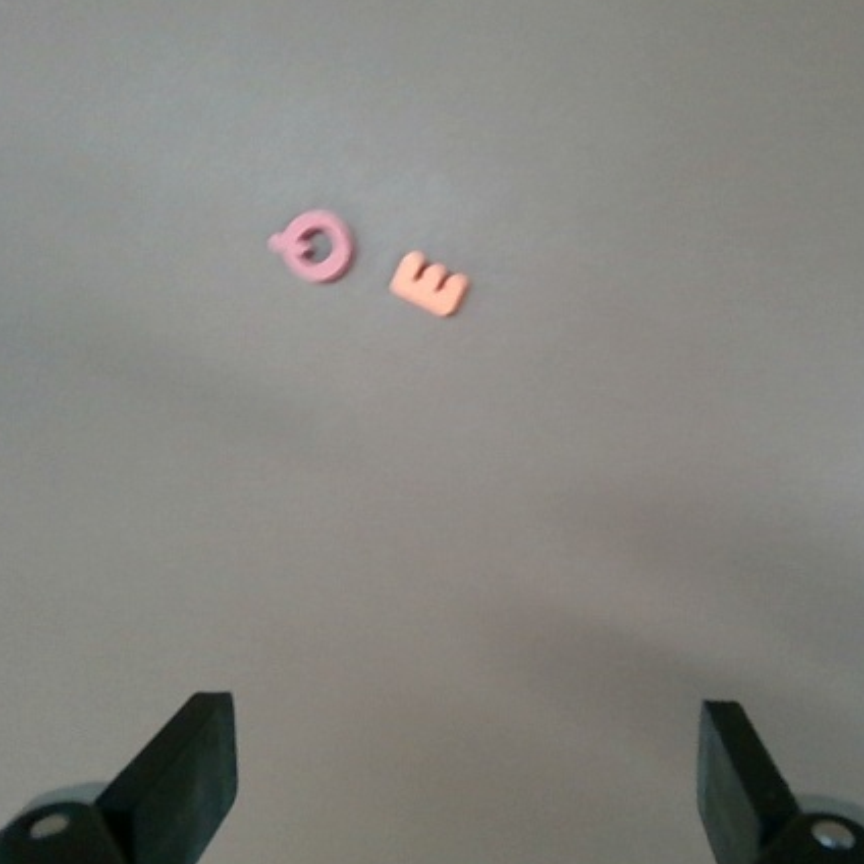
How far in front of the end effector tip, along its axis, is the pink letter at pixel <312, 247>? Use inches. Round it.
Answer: Around 9 inches to go.
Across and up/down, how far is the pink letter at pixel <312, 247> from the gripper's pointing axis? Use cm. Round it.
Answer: It's 9 centimeters to the left and 14 centimeters up.
